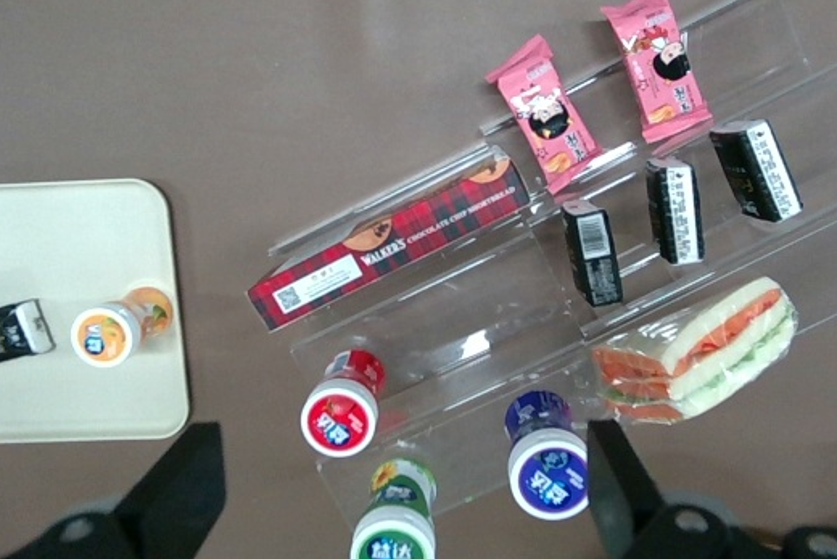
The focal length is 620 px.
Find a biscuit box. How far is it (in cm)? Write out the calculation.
Position in the image: (387, 244)
Edges: (256, 308), (521, 178)
Span in the image = √((521 - 256)² + (308 - 178)²) = 295 px
Real span ≈ 23.6 cm
Depth = focal length × real span / span in the image = 620 × 23.6 / 295 = 49.6 cm
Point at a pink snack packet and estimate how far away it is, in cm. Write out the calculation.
Position in the image: (670, 99)
Edges: (631, 2), (678, 130)
Span in the image = √((678 - 631)² + (130 - 2)²) = 136 px
Real span ≈ 11.5 cm
Depth = focal length × real span / span in the image = 620 × 11.5 / 136 = 52.4 cm
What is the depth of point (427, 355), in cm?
59.3
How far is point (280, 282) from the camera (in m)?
0.498
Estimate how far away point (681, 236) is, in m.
0.458
